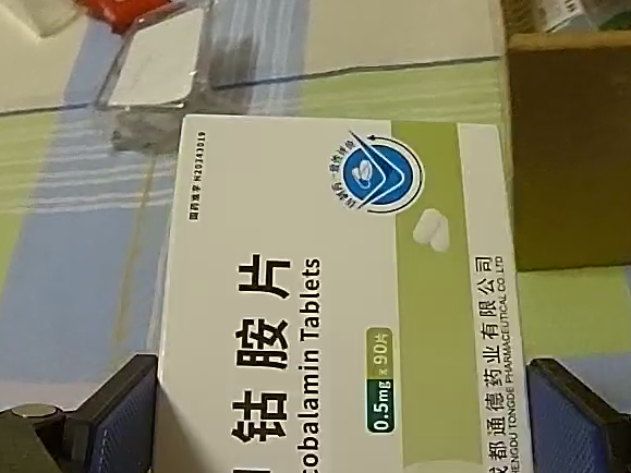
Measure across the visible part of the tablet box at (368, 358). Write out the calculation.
Physical size ≈ 6.1 cm
Edges: (157, 354), (523, 362)
Apparent size = √((523 - 157)² + (362 - 354)²) = 366 px
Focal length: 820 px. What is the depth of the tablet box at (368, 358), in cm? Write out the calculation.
Distance = focal length × physical size / apparent size = 820 × 6.1 / 366 = 13.7 cm
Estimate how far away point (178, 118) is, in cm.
40.7
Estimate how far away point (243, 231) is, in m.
0.144
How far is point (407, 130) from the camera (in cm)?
15.5
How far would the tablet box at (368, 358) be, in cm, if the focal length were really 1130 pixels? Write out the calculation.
Distance = focal length × physical size / apparent size = 1130 × 6.1 / 366 = 18.8 cm
